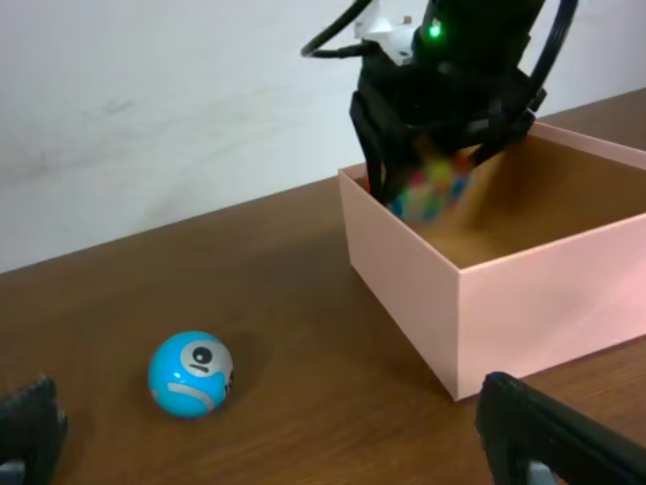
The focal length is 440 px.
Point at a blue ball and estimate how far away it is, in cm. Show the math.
Position in the image: (190, 364)
Edge pixels: (148, 374), (232, 374)
Size in pixels = 232 - 148 = 84 px
True size ≈ 5.6 cm
Depth = focal length · true size / size in pixels = 440 · 5.6 / 84 = 29.3 cm
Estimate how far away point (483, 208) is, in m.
0.441
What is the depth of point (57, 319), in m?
0.468
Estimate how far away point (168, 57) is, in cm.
52.6
